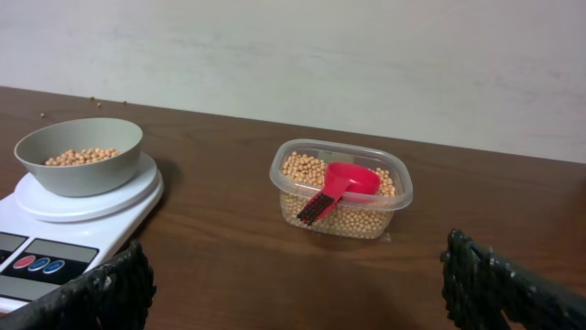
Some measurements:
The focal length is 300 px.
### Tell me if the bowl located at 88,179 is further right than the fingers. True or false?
False.

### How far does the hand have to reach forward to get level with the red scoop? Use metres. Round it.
0.23m.

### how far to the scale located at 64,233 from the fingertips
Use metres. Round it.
0.30m.

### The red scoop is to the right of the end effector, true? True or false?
True.

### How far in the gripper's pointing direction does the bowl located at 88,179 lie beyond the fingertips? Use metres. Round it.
0.19m.

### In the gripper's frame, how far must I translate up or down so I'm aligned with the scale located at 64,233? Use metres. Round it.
Down: 0.11m.

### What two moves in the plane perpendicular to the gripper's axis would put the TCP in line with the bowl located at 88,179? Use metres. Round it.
Left: 0.20m, down: 0.07m.

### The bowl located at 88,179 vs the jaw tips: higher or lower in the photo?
Higher.

